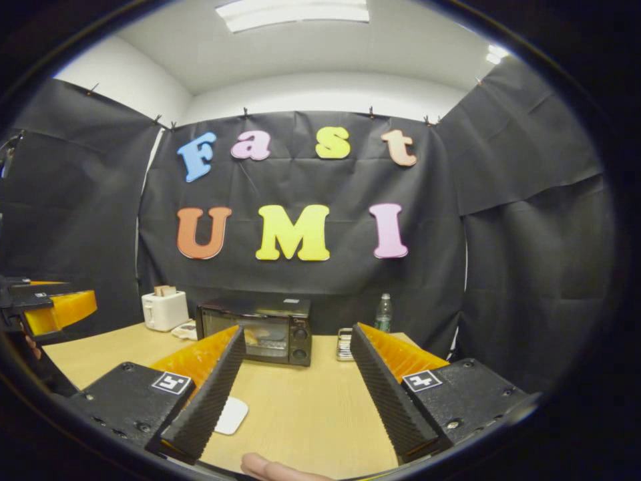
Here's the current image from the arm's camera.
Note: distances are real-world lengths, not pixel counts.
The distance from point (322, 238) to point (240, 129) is 37.3 in.
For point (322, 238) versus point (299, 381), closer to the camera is point (299, 381).
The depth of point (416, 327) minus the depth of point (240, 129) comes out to -8.8 in.
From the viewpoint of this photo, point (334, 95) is 55.0 in away.
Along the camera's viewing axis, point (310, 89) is 56.9 in out.
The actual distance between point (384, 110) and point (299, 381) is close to 71.5 in.
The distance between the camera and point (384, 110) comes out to 50.4 in.
